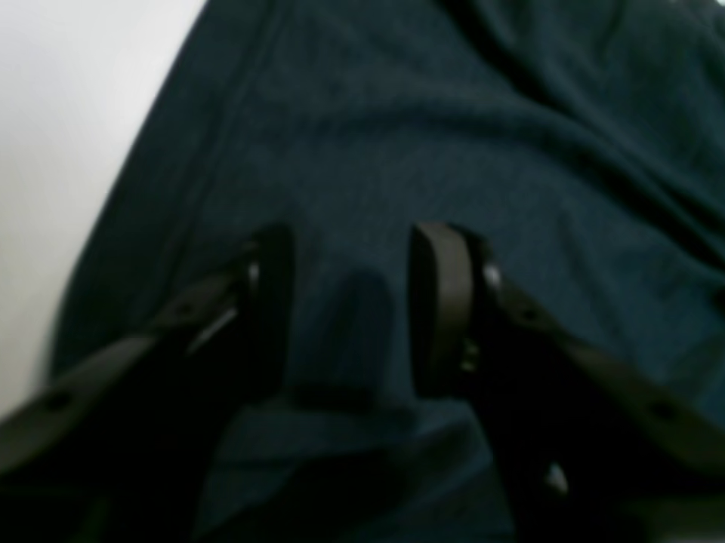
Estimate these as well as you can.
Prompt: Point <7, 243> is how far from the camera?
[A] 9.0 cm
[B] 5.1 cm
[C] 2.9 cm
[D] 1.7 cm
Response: [A] 9.0 cm

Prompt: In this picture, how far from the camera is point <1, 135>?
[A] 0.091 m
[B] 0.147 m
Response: [A] 0.091 m

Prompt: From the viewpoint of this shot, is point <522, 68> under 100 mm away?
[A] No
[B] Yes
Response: [A] No

